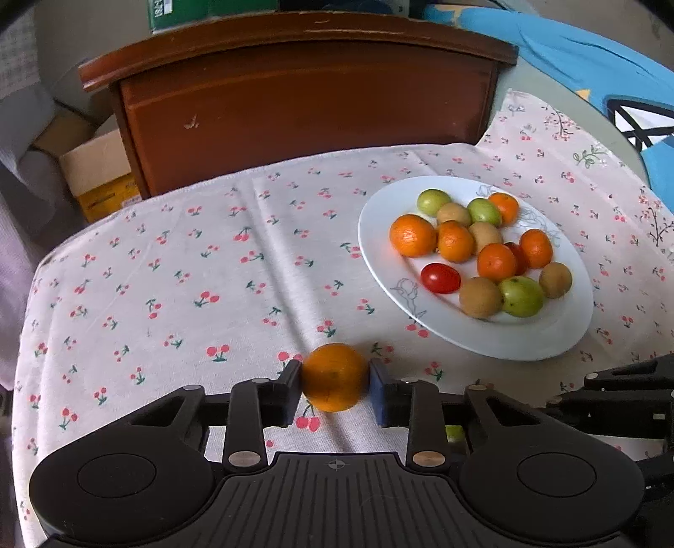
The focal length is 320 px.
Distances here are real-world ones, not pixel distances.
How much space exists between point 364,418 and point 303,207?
0.186 m

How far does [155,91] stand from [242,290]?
0.678 ft

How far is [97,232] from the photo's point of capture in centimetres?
24.6

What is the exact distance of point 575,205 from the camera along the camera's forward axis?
0.282 m

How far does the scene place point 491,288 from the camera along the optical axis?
17.7cm

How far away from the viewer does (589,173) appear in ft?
0.825

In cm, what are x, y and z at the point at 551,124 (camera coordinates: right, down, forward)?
(25.8, -20.1, 27.5)

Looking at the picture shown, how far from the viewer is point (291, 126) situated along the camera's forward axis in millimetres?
292

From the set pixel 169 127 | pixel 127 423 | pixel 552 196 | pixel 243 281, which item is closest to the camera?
pixel 127 423

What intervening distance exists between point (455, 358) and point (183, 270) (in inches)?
7.96

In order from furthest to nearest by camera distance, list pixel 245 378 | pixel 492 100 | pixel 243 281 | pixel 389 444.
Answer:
1. pixel 492 100
2. pixel 243 281
3. pixel 245 378
4. pixel 389 444

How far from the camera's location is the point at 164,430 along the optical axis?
65 mm

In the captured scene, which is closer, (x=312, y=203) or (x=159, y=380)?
(x=159, y=380)

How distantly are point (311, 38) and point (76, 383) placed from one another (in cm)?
33.2

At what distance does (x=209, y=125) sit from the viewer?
0.840 feet

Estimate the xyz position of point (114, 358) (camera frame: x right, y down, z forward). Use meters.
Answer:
(-0.148, 0.044, 0.167)

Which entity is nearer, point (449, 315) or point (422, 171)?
point (449, 315)

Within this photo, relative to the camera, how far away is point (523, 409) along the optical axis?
0.248 feet

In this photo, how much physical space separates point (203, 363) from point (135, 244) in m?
0.149

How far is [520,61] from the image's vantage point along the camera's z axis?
0.281 m

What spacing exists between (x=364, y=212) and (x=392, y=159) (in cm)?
13.7

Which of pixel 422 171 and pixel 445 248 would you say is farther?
pixel 422 171

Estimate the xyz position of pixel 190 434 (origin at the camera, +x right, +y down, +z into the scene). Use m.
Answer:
(-0.039, 0.038, 0.070)
